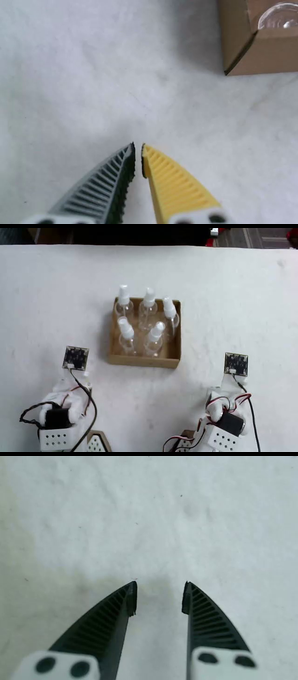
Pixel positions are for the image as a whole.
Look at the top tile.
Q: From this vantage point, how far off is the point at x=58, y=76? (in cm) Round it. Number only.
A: 19
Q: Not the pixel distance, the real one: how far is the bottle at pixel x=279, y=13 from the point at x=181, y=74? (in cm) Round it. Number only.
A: 9
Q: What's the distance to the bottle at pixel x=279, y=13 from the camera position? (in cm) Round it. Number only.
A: 16
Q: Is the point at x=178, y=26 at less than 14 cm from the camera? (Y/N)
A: N
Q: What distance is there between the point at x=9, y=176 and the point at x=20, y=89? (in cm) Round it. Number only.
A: 8
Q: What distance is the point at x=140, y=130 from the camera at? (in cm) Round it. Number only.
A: 18
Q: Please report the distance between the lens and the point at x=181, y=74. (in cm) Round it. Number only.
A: 18
